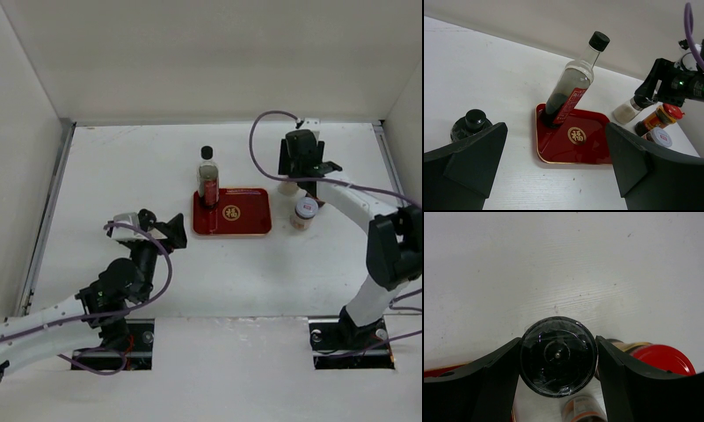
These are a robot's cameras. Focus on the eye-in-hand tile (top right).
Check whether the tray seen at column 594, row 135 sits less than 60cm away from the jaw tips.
yep

